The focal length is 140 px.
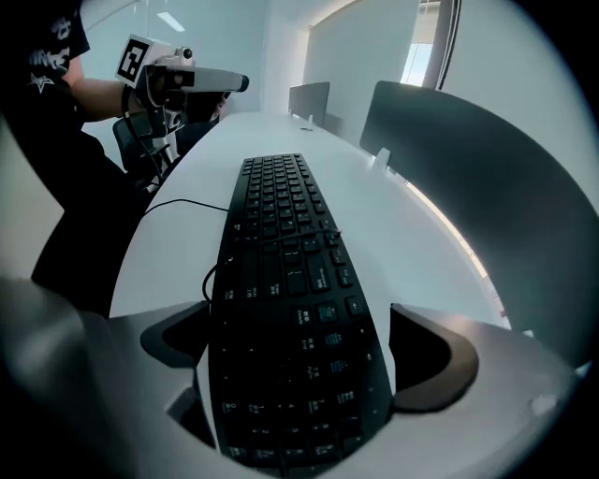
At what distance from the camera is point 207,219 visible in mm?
185

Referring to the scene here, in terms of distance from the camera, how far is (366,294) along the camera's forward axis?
0.453 ft

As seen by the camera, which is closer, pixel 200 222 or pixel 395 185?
pixel 200 222

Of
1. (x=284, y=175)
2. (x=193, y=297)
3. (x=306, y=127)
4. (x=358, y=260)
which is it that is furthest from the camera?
(x=306, y=127)

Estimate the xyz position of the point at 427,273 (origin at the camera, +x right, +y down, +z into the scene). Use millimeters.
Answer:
(185, 54, 159)

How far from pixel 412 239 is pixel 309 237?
0.600 ft

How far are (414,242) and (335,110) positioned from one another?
3.150 feet

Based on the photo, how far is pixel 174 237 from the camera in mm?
159

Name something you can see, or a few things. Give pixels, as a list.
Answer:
- keyboard (282,235)

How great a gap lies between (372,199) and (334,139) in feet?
1.372

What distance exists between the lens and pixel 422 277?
0.155m

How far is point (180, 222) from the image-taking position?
0.578 ft

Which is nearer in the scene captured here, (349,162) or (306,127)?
(349,162)

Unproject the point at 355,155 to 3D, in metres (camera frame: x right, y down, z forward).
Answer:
(0.186, -0.265, 0.411)

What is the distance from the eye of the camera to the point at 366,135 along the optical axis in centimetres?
38.8

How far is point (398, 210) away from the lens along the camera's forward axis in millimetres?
247

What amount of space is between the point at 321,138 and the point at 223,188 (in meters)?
0.457

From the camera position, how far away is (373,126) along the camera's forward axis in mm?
349
